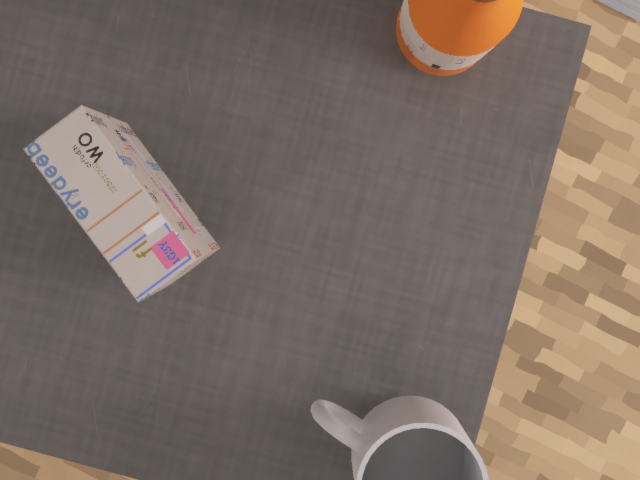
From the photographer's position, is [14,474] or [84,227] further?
[14,474]

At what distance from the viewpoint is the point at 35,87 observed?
85.3 centimetres

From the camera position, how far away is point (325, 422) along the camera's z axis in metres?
0.774

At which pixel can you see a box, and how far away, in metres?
(121, 200), 0.688 metres

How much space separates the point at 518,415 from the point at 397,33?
10.04 inches

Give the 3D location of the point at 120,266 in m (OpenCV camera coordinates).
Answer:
(-0.102, 0.014, 0.689)

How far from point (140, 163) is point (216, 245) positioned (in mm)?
102

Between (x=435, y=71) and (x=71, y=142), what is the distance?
0.823 feet

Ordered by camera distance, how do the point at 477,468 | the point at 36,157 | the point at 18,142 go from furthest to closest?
the point at 18,142 > the point at 477,468 > the point at 36,157

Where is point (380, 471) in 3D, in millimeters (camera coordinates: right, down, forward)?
(39, 148, 856)

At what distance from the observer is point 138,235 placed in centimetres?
68.9

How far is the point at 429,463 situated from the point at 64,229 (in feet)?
0.907

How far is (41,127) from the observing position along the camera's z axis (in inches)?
33.60

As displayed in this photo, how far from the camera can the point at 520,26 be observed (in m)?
0.852

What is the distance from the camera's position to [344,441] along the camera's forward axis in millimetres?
769

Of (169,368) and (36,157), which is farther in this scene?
(169,368)

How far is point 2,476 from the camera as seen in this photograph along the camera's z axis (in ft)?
2.823

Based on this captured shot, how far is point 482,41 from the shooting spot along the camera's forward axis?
27.75 inches
